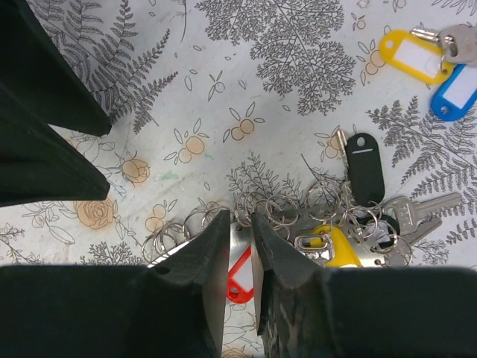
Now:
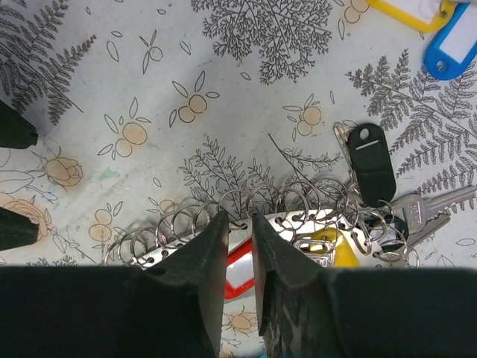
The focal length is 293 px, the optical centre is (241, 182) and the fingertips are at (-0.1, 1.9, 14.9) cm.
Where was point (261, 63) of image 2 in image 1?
[299, 99]
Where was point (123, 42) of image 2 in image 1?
[197, 77]
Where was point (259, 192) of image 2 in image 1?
[290, 202]
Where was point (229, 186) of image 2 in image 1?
[265, 195]
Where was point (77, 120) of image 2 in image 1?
[153, 131]
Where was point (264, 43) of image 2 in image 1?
[302, 85]
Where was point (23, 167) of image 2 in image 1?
[105, 164]
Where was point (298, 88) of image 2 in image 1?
[327, 120]
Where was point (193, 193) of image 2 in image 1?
[235, 198]
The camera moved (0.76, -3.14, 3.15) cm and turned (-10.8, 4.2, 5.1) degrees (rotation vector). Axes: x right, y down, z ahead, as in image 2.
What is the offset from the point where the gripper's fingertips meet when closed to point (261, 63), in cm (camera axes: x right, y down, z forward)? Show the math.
Match in image 1: (299, 99)
Lens distortion: small
With the camera's turn undone = (299, 99) rotated by (10.8, -4.2, -5.1) degrees = (270, 32)
Parallax in y = 32 - 63 = -31 px
Pixels from centre = 32 - 182 = -150 px
Depth = (focal length × move down - pixels from centre × move ahead) / parallax = (293 × (-3.14) - (-150) × 3.15) / (-31) = (-920.02 - (-472.5)) / (-31) = -447.52 / (-31) = 14.4 cm
Right of the camera = (x - centre x) × depth / focal length = (261 - 241) × 14.4 / 293 = 1.0 cm
Down from the camera = (y - centre y) × depth / focal length = (63 - 182) × 14.4 / 293 = -5.8 cm
From the fingertips = (right, down, depth) - fingertips = (1.0, -5.8, 14.4) - (-0.1, 1.9, 14.9) = (1.1, -7.7, -0.5) cm
Would closing now pinch that exact spot? no
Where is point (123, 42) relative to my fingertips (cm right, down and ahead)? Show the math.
Match in image 1: (197, 77)
Lens distortion: small
With the camera's turn undone = (197, 77) rotated by (10.8, -4.2, -5.1) degrees = (157, 13)
Parallax in x = 157 - 123 = 34 px
Pixels from centre = 157 - 241 = -84 px
Depth = (focal length × move right - pixels from centre × move ahead) / parallax = (293 × 0.76 - (-84) × 3.15) / 34 = (222.68 - (-264.6)) / 34 = 487.28 / 34 = 14.3 cm
Right of the camera ≈ -5.9 cm
Down from the camera ≈ -7.0 cm
From the fingertips = (right, down, depth) - fingertips = (-5.9, -7.0, 14.3) - (-0.1, 1.9, 14.9) = (-5.8, -8.9, -0.6) cm
Would closing now pinch that exact spot? no
